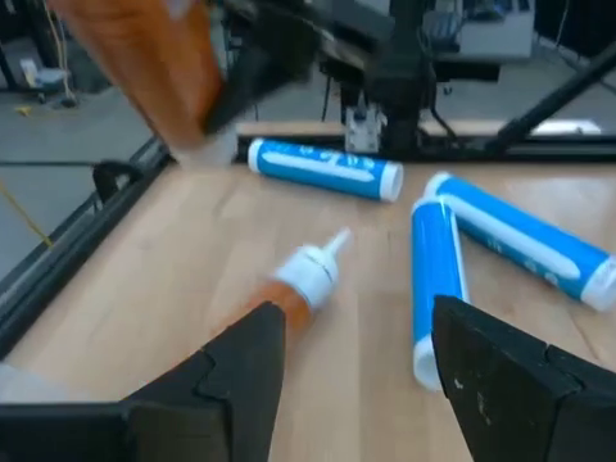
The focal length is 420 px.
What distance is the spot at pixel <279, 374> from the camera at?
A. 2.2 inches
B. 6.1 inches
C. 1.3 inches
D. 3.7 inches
D
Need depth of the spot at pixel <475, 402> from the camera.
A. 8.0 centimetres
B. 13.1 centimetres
A
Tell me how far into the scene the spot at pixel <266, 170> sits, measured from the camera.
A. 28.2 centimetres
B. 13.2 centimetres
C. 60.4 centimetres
C
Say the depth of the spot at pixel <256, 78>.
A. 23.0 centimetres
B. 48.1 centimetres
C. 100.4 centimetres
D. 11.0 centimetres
A
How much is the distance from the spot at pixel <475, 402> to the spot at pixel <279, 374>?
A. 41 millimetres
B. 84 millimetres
A
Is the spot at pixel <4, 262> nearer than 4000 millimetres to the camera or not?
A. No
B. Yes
B
